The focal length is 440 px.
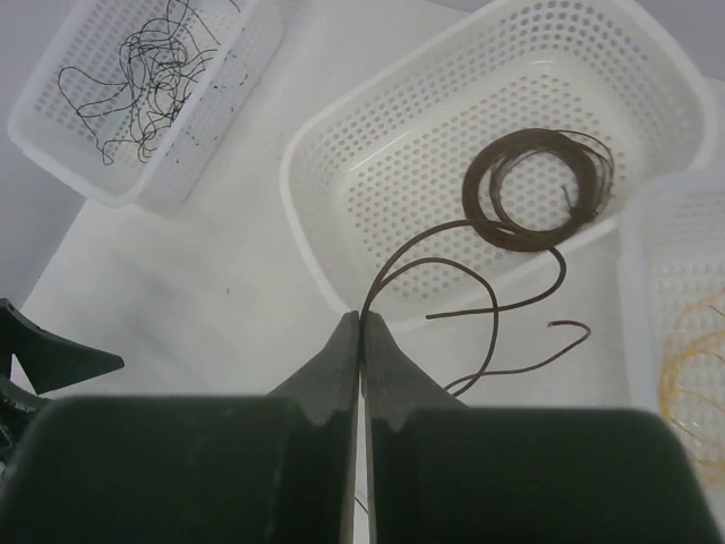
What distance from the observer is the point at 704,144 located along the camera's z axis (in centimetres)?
34.5

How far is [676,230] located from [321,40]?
0.471 metres

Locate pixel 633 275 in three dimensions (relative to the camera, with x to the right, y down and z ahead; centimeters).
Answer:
(19.5, -0.1, 31.6)

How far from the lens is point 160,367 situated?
0.538m

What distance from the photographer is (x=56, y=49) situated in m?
0.568

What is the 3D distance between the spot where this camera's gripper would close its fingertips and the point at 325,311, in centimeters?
34.5

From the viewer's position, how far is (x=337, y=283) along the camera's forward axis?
0.422 meters

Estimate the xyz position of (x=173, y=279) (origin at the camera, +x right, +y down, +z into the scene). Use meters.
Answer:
(-0.242, 0.002, 0.561)

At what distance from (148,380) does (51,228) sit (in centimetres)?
33.3

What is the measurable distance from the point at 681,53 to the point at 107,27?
2.219 ft

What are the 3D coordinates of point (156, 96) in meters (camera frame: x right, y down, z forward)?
(-0.300, -0.262, 0.635)

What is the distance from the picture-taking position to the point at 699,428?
1.196ft

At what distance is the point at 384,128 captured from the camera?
1.551 ft

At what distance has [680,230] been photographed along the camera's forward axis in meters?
0.361

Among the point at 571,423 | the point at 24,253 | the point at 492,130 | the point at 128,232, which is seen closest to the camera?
the point at 571,423

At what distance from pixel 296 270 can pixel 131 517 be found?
48.9 cm

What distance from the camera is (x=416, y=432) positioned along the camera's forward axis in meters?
0.034

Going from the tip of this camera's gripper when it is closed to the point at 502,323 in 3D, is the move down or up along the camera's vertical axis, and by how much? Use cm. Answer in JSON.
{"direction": "down", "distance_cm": 2.7}

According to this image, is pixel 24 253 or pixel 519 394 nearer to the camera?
pixel 519 394

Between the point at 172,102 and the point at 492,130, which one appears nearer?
the point at 492,130

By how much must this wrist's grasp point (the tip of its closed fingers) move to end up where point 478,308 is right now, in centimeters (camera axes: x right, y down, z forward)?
(11.6, 1.3, 29.3)

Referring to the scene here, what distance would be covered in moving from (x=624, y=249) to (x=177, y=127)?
1.461 feet

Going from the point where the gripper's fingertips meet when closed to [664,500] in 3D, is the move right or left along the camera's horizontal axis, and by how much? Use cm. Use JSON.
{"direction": "right", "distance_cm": 2.2}

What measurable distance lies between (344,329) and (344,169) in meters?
0.394

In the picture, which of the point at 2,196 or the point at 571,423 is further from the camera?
the point at 2,196

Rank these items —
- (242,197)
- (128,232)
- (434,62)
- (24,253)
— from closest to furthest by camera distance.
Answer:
(434,62)
(242,197)
(128,232)
(24,253)

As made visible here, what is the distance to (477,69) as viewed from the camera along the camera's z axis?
1.488ft
